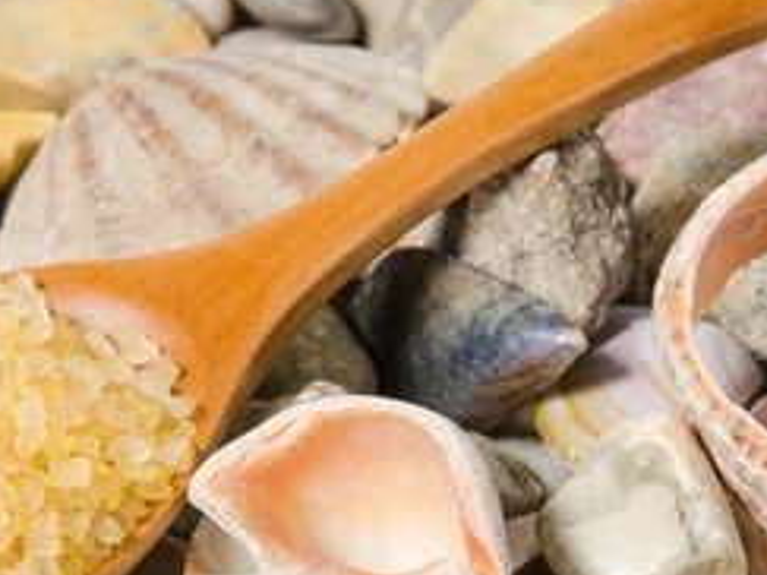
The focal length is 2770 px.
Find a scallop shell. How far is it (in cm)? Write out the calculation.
Location: (203, 146)
Opposite edges: (4, 219), (411, 74)
Apparent size = sqrt((411 - 4)^2 + (219 - 74)^2) = 432 px
Real size ≈ 4.0 cm
Distance from the camera = focal length * real size / apparent size = 2770 * 4.0 / 432 = 25.6 cm
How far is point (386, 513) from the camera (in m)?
0.222
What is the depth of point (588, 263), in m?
0.243
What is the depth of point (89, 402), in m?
0.223
